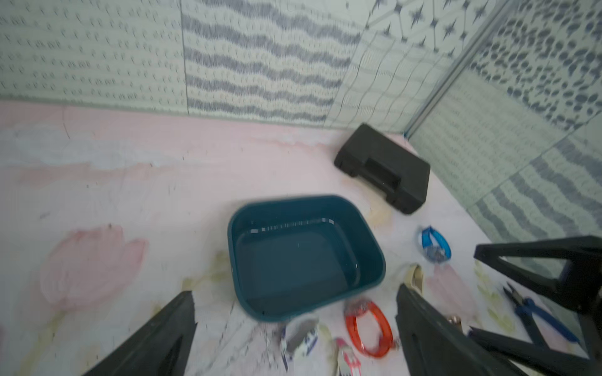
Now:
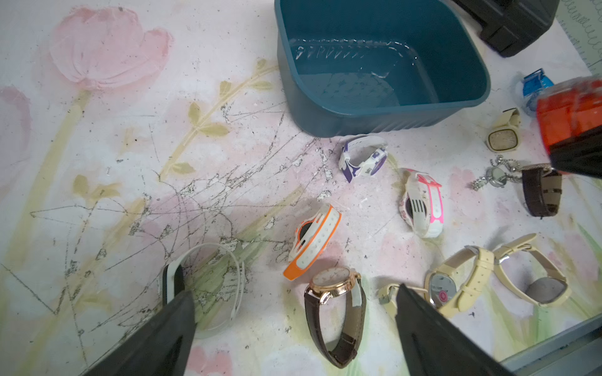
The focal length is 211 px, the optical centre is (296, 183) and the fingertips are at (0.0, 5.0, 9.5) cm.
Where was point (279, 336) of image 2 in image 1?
out of view
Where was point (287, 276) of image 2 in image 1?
out of view
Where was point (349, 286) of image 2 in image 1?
out of view
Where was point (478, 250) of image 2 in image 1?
out of view
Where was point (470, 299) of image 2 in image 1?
out of view
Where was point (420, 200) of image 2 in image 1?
out of view
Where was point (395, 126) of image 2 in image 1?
[324, 303]
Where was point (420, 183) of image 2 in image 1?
[345, 362]
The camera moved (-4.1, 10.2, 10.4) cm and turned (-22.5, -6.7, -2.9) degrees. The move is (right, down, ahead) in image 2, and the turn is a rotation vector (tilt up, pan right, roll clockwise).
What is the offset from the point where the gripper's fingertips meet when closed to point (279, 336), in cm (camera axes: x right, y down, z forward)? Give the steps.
In image 1: out of view, so can't triangulate
Estimated depth ≈ 18.3 cm
Right of the camera ≈ -1.5 cm
Down from the camera ≈ 12.4 cm
From the fingertips = (right, down, depth) − fingertips = (-1.5, 12.4, 18.3) − (0.0, 5.0, 9.5) = (-1.5, 7.4, 8.8) cm
Would the fingertips close on that exact spot? no
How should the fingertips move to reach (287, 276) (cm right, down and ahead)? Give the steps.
In image 1: out of view, so can't triangulate
Estimated depth ≈ 18.0 cm
Right of the camera ≈ -0.7 cm
Down from the camera ≈ 7.5 cm
From the fingertips = (right, down, depth) − fingertips = (-0.7, 7.5, 18.0) − (0.0, 5.0, 9.5) = (-0.7, 2.5, 8.5) cm
Would the fingertips close on that exact spot? no
